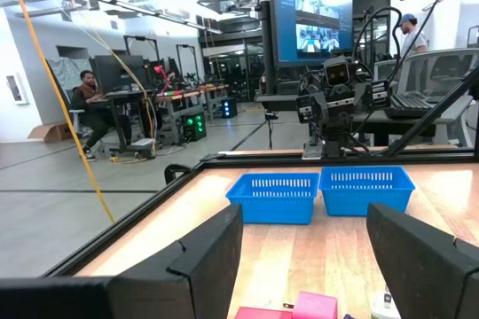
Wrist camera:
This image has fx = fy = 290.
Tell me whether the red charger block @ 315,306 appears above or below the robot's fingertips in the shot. below
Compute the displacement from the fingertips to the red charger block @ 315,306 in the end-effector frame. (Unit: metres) right by 0.027; down by 0.175; forward by 0.121
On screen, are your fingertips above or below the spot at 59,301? above
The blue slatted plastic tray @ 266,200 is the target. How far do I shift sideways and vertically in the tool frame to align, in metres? left by 0.029; down by 0.162
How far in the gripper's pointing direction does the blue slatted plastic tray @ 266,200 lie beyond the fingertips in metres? 0.321
